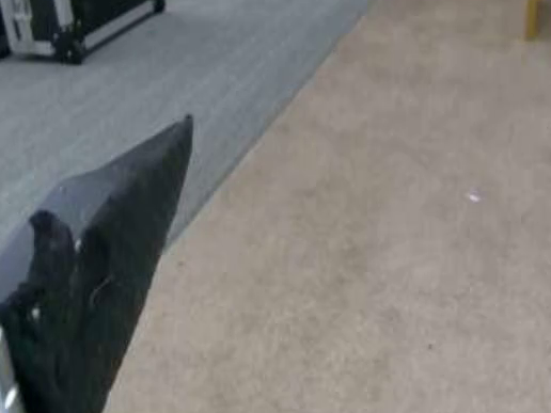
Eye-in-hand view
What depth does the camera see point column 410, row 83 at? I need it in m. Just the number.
1.26
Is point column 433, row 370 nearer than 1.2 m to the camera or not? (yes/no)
Yes.
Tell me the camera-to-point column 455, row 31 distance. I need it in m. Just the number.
1.50
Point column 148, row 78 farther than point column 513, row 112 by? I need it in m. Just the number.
0.41
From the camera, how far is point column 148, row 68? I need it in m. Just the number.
1.55
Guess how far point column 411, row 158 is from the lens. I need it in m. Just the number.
1.01
